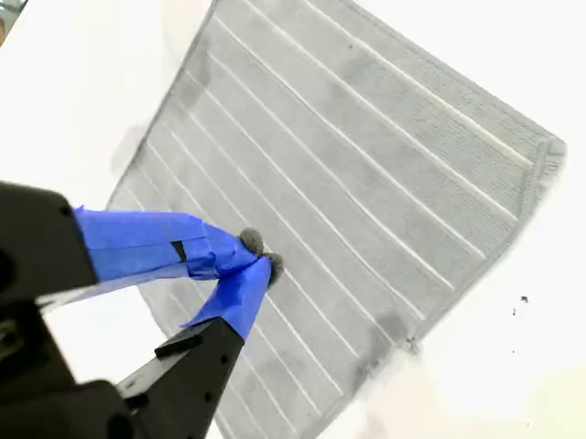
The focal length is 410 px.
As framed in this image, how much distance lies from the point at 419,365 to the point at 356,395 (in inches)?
1.57

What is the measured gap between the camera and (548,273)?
17.6cm

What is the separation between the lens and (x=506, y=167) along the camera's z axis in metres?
0.185

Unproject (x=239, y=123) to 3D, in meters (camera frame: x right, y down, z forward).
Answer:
(-0.037, -0.063, 0.271)

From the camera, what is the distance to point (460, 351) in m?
0.194

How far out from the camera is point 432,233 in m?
0.201

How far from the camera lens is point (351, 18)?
0.755 ft

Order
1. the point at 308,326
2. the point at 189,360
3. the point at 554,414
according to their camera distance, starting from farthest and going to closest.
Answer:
the point at 308,326, the point at 554,414, the point at 189,360

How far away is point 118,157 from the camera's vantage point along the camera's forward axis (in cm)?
34.4

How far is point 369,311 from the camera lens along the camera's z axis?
0.217 metres

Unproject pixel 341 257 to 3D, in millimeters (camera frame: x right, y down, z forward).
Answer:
(25, 21, 227)

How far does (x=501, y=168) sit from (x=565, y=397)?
0.100 m

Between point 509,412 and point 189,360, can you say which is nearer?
point 189,360

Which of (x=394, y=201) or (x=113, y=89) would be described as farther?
(x=113, y=89)

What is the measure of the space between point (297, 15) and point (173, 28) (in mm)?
112

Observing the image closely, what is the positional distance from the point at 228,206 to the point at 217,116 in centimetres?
6.3

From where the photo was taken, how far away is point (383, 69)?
218 millimetres

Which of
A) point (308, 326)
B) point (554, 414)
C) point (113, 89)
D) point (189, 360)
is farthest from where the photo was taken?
point (113, 89)

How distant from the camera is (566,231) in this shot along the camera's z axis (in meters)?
0.173

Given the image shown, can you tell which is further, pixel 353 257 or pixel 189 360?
pixel 353 257

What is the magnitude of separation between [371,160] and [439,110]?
0.135 ft

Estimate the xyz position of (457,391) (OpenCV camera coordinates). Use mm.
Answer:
(75, 81, 194)

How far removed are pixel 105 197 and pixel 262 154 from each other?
0.554ft
